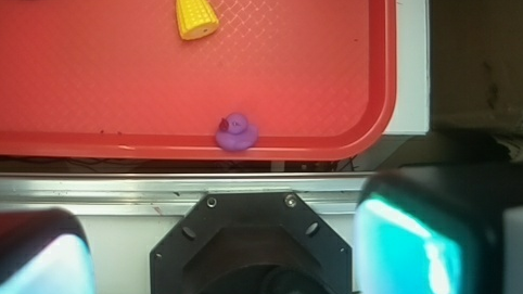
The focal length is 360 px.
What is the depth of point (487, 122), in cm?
30.2
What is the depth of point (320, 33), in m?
0.298
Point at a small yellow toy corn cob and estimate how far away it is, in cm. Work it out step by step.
Location: (196, 21)
Edge pixels: (177, 11), (213, 11)
Size in pixels = 213 − 177 = 36 px
Actual size ≈ 2.7 cm
Distance = focal length × actual size / size in pixels = 360 × 2.7 / 36 = 27.0 cm
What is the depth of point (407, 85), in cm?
30.2
